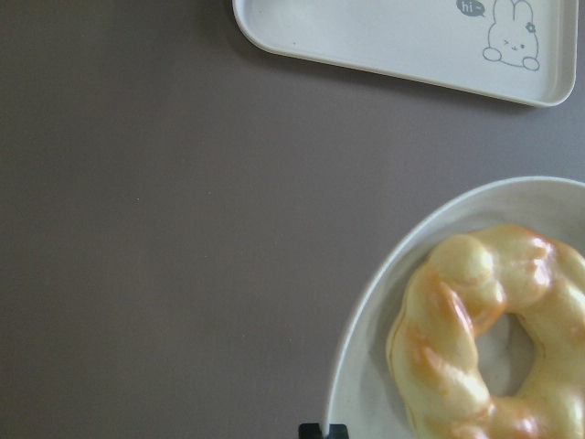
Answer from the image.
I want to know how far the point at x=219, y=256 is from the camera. 30.6 centimetres
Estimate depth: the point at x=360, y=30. 33.9 centimetres
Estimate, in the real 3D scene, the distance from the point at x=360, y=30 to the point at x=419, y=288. 24.8 centimetres
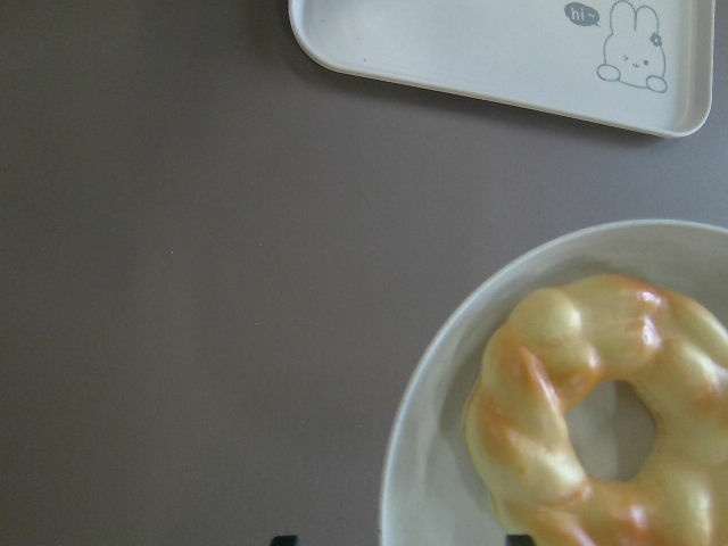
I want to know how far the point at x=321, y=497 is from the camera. 31.0 centimetres
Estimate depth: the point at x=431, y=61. 34.0 centimetres
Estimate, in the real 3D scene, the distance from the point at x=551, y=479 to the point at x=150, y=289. 22.6 centimetres
